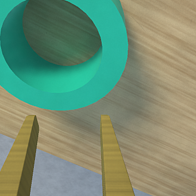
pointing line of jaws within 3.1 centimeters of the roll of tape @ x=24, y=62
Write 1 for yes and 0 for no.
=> 0
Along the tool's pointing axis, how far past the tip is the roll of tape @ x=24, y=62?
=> Measured along the approach axis, the fingertips are short of the roll of tape @ x=24, y=62 by 8.0 centimeters.
